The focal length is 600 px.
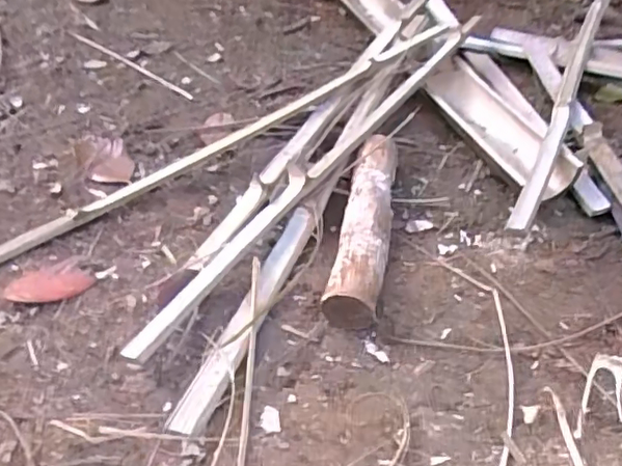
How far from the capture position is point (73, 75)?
1.195 m

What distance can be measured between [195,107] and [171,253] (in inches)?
14.68

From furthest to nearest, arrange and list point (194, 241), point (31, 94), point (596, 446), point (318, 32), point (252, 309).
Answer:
point (318, 32) → point (31, 94) → point (194, 241) → point (252, 309) → point (596, 446)

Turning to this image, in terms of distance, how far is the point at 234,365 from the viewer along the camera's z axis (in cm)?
65.2

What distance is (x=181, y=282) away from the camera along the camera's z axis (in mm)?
744

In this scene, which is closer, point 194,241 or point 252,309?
point 252,309

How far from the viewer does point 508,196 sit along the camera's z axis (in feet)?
2.770

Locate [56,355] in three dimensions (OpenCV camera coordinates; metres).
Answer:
(-0.271, 0.132, 0.686)

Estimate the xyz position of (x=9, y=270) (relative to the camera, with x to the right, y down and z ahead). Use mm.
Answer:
(-363, 45, 781)

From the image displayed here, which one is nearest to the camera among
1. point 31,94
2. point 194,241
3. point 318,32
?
point 194,241

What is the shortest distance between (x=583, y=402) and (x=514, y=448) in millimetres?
97

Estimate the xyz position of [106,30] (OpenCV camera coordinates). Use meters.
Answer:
(-0.422, -0.423, 1.304)

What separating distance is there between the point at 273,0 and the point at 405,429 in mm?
1168

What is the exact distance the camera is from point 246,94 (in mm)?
1113

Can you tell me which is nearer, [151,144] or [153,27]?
[151,144]

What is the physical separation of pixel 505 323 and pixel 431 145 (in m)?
0.368

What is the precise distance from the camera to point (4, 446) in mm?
609

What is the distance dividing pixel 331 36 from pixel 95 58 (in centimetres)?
48.0

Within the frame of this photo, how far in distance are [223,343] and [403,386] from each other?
0.652ft

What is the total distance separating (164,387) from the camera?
653 millimetres

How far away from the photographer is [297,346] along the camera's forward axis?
2.258 feet

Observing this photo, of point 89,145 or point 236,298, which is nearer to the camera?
point 236,298

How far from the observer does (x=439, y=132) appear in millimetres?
981
